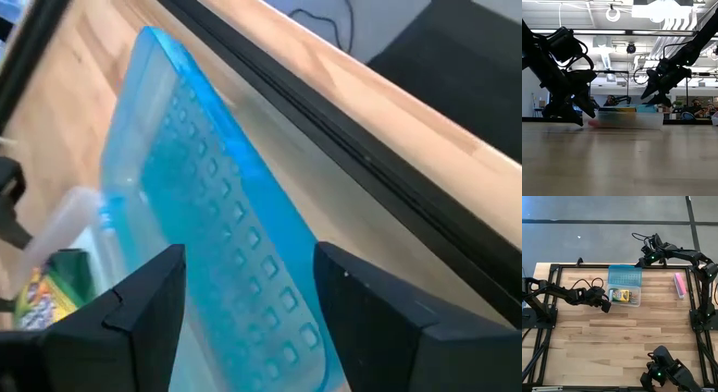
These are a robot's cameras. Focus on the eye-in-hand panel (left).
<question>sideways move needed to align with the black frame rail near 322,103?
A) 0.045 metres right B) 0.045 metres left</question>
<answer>A</answer>
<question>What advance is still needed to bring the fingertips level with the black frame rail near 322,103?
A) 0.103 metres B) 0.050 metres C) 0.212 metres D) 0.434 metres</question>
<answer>A</answer>
